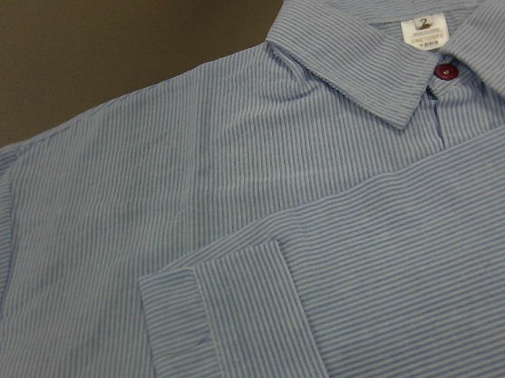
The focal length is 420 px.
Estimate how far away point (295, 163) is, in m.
0.23
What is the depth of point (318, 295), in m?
0.20
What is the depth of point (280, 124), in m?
0.24
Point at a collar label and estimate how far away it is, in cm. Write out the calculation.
Location: (426, 32)
Endpoints: (403, 36), (447, 29)
Size in the image = √((447 - 403)² + (36 - 29)²) = 45 px
True size ≈ 2.6 cm
Depth = focal length × true size / size in the image = 420 × 2.6 / 45 = 24.3 cm
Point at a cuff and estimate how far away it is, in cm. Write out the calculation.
Location: (238, 363)
Endpoints: (156, 376), (311, 332)
Size in the image = √((311 - 156)² + (376 - 332)²) = 161 px
True size ≈ 7.5 cm
Depth = focal length × true size / size in the image = 420 × 7.5 / 161 = 19.6 cm
